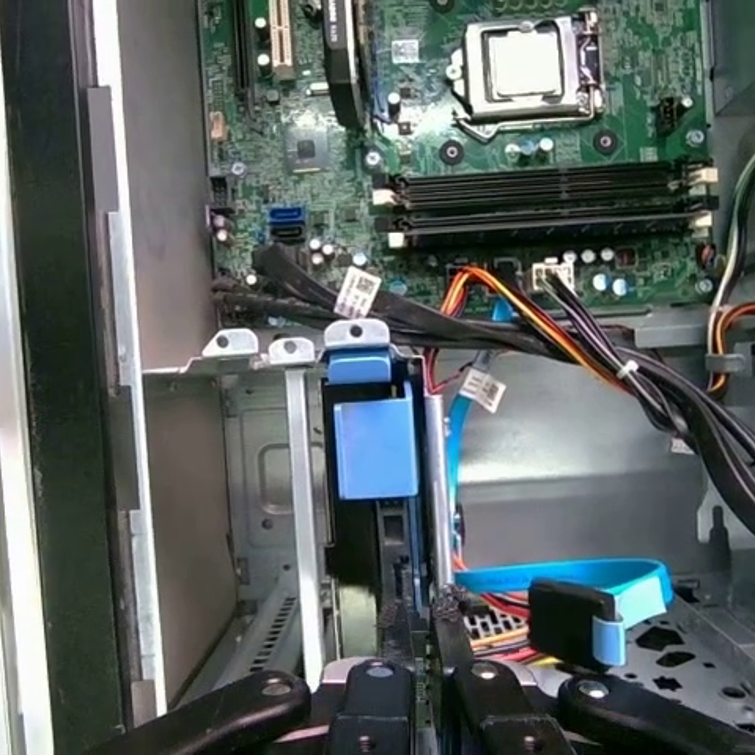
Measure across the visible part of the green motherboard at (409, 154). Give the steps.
Actual size ≈ 24.5 cm
Opposite edges: (208, 154), (708, 154)
Size in pixels = 708 - 208 = 500 px
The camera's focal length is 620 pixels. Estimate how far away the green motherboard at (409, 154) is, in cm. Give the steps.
Distance = focal length × actual size / size in pixels = 620 × 24.5 / 500 = 30.4 cm
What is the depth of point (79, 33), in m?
0.153
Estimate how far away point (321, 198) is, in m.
0.306
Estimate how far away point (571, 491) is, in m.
0.323
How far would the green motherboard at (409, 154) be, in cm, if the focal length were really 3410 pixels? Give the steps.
Distance = focal length × actual size / size in pixels = 3410 × 24.5 / 500 = 167.1 cm
